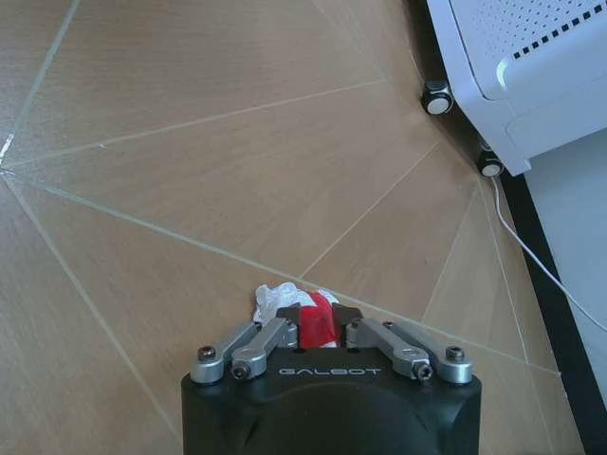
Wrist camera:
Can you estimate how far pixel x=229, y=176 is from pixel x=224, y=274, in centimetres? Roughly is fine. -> About 8 centimetres.
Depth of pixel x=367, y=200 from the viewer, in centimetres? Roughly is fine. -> 43 centimetres.
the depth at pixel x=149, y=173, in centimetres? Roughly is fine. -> The depth is 23 centimetres.
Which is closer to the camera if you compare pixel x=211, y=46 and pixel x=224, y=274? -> Pixel x=224, y=274 is closer to the camera.
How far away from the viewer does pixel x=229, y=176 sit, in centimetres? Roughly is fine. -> Approximately 28 centimetres.
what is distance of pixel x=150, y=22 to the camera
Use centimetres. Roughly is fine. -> It's 27 centimetres away.
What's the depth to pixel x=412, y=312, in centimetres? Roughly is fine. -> I'd say 41 centimetres.
